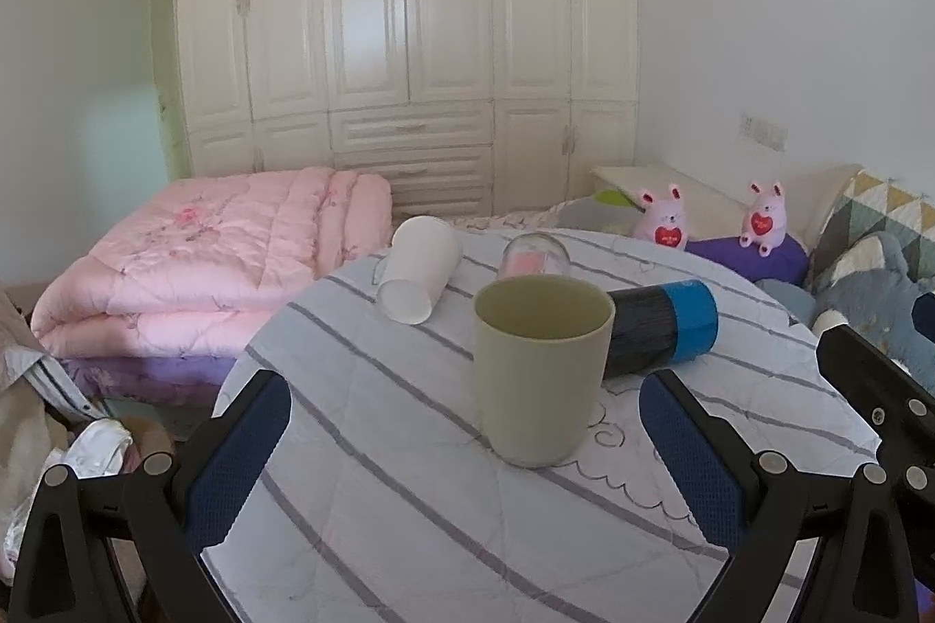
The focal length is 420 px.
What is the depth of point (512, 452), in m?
0.23
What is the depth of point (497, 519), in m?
0.20
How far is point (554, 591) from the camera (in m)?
0.16
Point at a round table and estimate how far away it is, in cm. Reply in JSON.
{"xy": [403, 541], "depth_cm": 18.7}
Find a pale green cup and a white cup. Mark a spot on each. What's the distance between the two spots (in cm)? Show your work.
Pale green cup: at (541, 369), depth ≈ 19.8 cm
White cup: at (420, 280), depth ≈ 36.3 cm
Gap in the image plane ≈ 8.1 cm
Depth gap = 36.3 − 19.8 = 16.5 cm
Straight-line distance = √(gap in the image plane² + depth gap²) = √(8.1² + 16.5²) = 18.4 cm
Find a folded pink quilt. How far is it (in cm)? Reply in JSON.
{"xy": [211, 259], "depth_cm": 83.3}
